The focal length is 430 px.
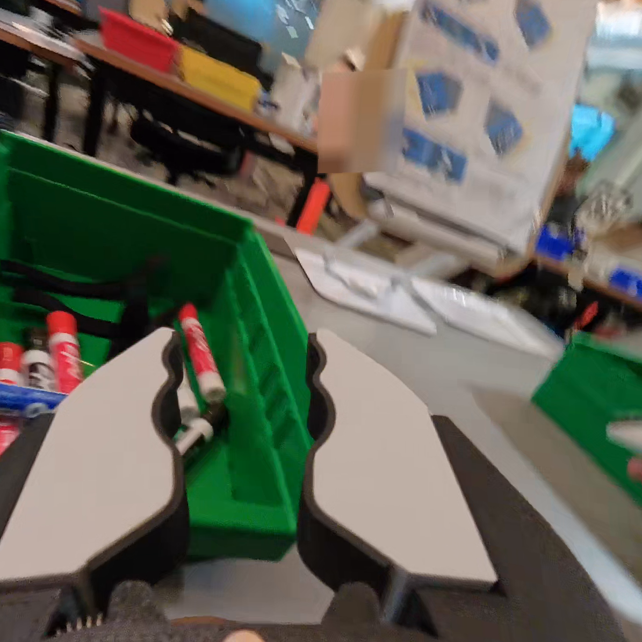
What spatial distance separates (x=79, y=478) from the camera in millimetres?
69

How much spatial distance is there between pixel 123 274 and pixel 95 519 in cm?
36.8

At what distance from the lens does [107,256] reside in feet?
1.236

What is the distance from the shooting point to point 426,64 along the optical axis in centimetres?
57.8

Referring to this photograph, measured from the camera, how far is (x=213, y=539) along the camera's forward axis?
0.600 ft

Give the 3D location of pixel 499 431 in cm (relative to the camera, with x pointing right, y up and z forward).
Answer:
(19.9, -13.1, 52.8)

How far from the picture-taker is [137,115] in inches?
82.60

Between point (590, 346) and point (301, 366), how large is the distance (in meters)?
0.555

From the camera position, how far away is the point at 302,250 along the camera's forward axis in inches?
30.79

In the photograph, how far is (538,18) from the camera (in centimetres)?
65.6

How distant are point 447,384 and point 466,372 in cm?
8.5

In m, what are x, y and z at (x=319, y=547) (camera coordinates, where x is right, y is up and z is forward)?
(0.000, -0.038, 0.070)

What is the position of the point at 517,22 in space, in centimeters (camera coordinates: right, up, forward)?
(23.7, 37.0, 63.9)

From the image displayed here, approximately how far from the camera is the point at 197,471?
0.844 feet

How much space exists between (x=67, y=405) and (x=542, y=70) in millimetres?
751

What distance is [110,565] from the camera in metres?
0.057
